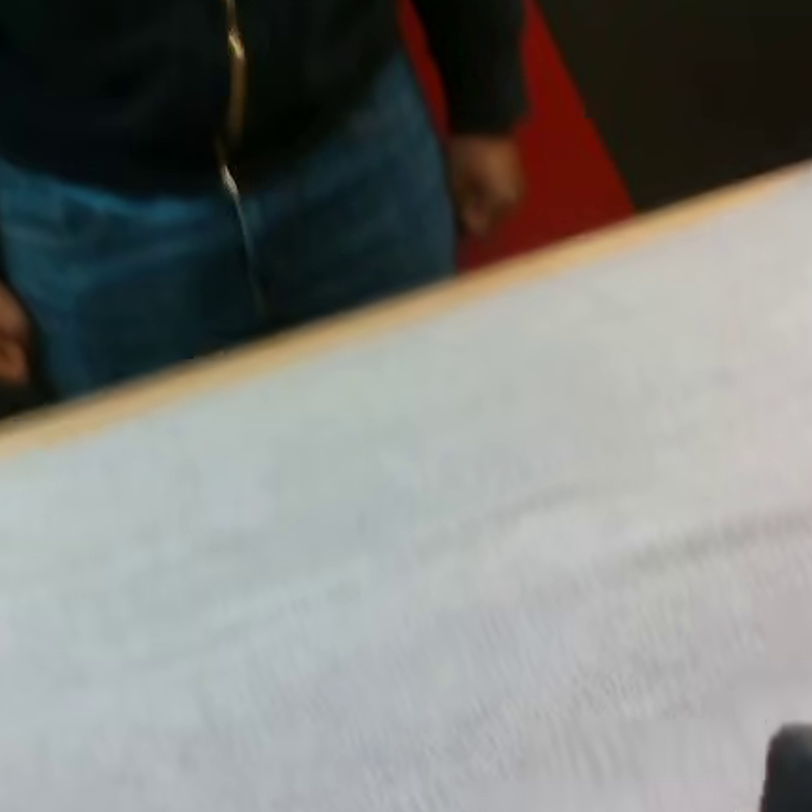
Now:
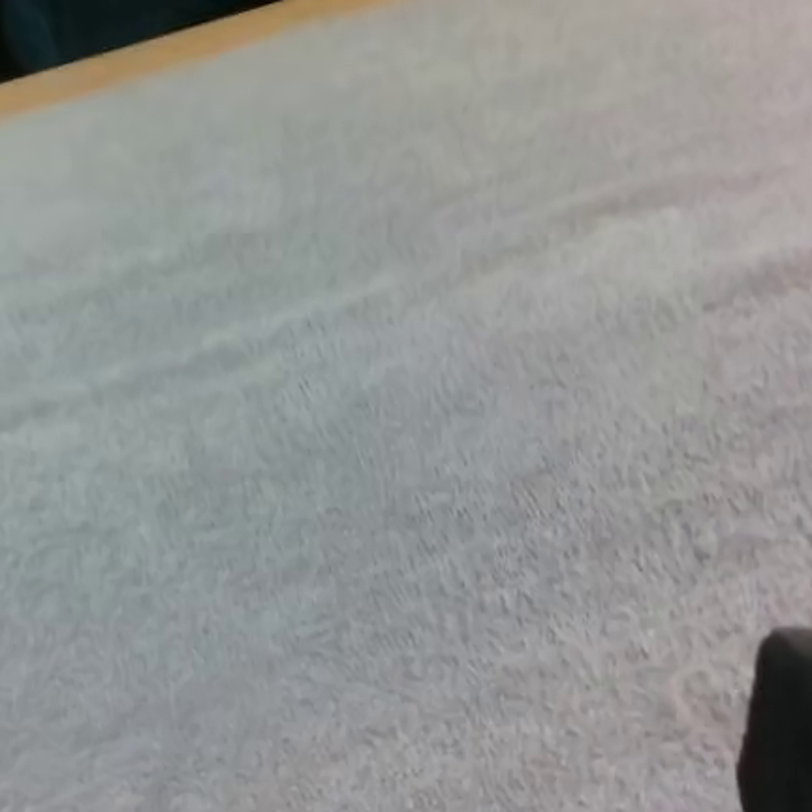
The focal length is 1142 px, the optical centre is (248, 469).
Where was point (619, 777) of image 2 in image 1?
out of view
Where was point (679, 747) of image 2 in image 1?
out of view
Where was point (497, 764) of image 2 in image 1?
out of view
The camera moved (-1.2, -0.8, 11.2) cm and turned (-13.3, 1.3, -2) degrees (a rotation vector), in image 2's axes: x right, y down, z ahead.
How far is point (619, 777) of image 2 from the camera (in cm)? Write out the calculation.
Same point in image 1: out of view, so can't triangulate
Depth ~ 29.4 cm
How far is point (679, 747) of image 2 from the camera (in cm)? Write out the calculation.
Same point in image 1: out of view, so can't triangulate
Depth ~ 29.7 cm
